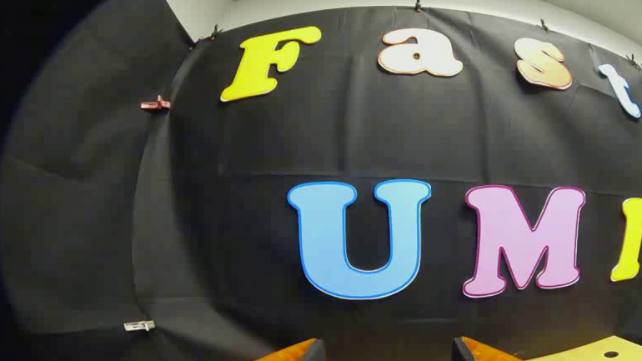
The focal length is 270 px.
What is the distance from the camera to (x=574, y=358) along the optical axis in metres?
0.338

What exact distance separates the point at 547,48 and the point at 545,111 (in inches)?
13.38

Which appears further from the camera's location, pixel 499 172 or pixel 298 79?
pixel 298 79

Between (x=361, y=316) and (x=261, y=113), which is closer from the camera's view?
(x=361, y=316)

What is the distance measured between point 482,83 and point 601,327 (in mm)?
965

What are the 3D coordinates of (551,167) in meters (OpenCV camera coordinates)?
(0.580, -0.071, 0.501)

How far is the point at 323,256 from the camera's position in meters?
0.600

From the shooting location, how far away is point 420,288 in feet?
1.780

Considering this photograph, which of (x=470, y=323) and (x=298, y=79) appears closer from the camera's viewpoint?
(x=470, y=323)

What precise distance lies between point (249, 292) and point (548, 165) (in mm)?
879

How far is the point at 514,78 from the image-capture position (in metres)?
0.578

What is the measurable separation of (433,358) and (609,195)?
76.3 cm

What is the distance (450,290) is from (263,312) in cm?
49.1

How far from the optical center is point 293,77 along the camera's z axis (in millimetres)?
718

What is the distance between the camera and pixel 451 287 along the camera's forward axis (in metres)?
0.523

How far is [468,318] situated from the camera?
19.55 inches

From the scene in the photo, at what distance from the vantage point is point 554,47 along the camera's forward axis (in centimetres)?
56.1

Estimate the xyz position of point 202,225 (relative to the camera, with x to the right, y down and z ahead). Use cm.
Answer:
(-34.1, 12.4, 69.2)

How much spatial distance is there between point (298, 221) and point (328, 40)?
61.5 centimetres

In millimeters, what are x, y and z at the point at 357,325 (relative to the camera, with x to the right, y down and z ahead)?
(73, 405, 567)

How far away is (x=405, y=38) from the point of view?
0.675 meters
